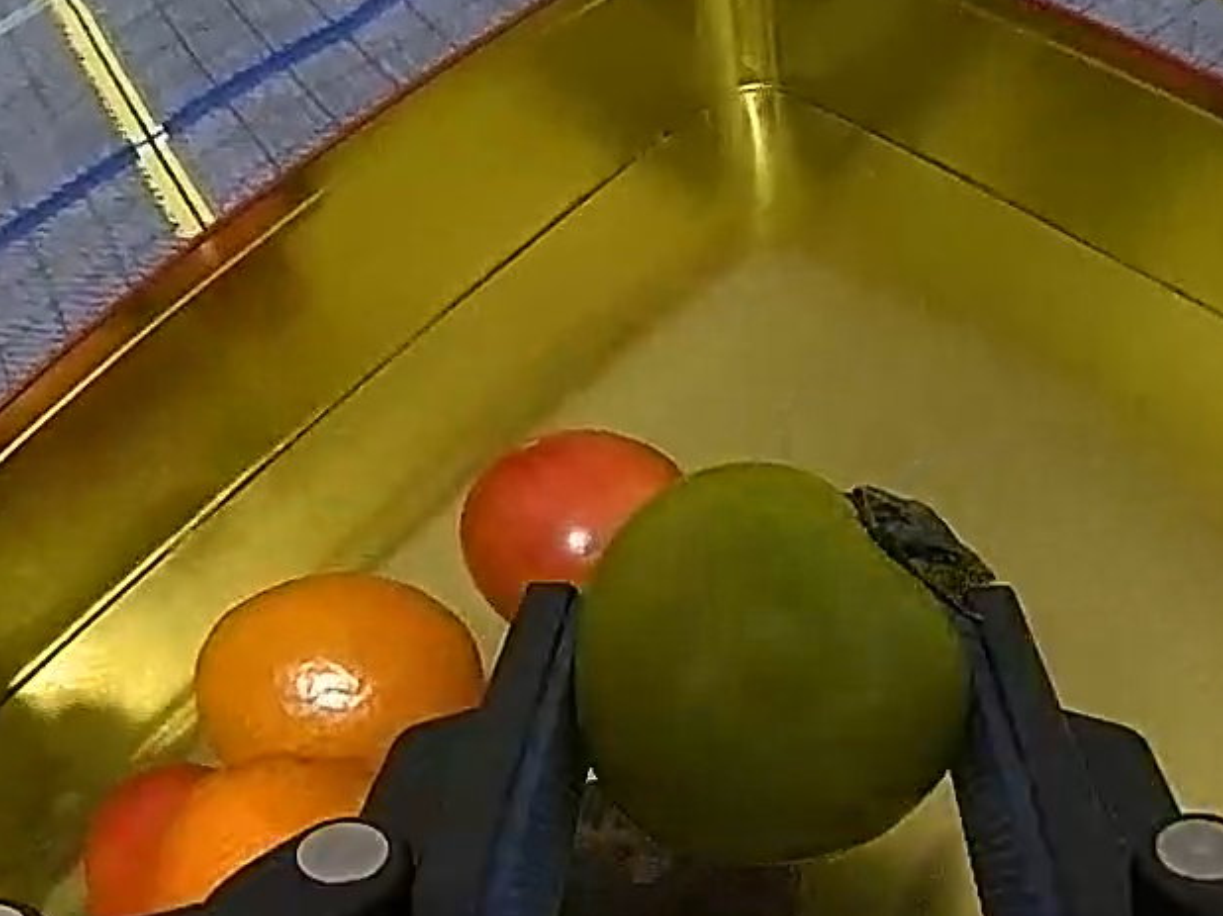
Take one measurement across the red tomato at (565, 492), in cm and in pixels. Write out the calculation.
Real size ≈ 3.0 cm
Endpoints: (473, 584), (622, 436)
Size in pixels = √((622 − 473)² + (584 − 436)²) = 210 px
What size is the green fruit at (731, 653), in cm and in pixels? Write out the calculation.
Real size ≈ 3.6 cm
Endpoints: (622, 527), (886, 832)
Size in pixels = √((886 − 622)² + (832 − 527)²) = 403 px
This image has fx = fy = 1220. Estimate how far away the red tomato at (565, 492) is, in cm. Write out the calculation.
Depth = focal length × real size ÷ size in pixels = 1220 × 3.0 ÷ 210 = 17.4 cm
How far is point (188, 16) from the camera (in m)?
0.298
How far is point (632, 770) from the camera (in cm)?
9.9
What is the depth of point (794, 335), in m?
0.209
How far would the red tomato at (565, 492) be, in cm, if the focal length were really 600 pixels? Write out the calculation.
Depth = focal length × real size ÷ size in pixels = 600 × 3.0 ÷ 210 = 8.6 cm
